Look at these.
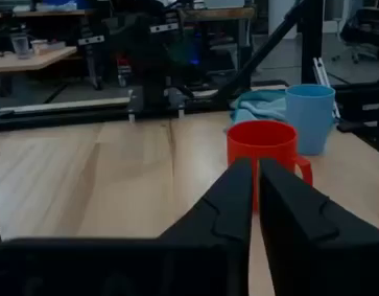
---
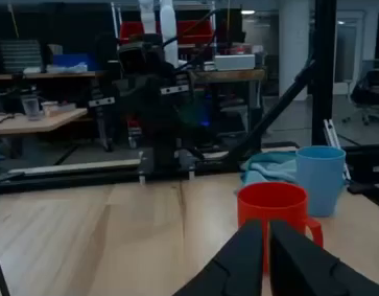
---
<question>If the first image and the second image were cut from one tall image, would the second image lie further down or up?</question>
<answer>Up</answer>
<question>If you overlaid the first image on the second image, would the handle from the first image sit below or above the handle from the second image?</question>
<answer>Above</answer>
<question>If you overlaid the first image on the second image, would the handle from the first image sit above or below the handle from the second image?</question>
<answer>Above</answer>
